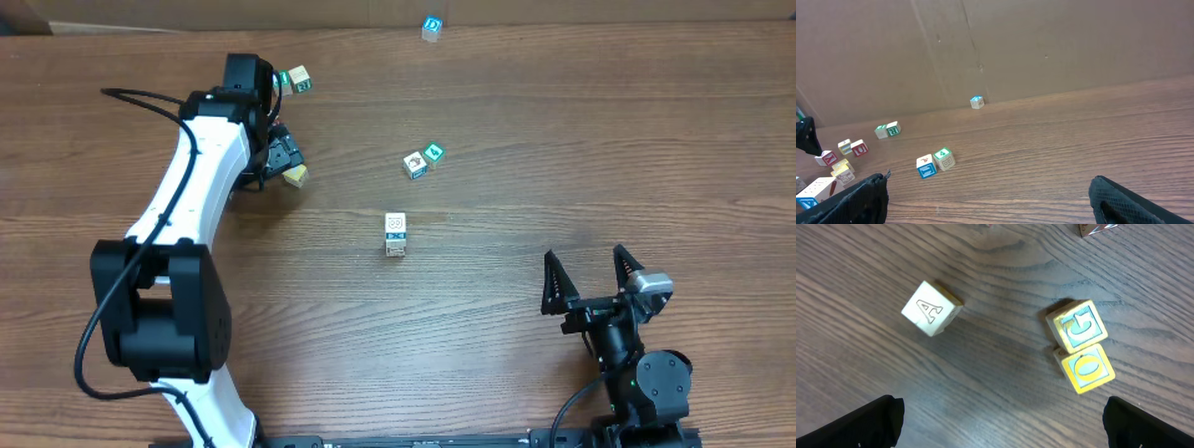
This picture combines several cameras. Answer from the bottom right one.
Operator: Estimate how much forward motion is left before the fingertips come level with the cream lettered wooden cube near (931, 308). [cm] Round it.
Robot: 7
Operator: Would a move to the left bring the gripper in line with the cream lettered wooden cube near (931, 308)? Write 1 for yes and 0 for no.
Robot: 1
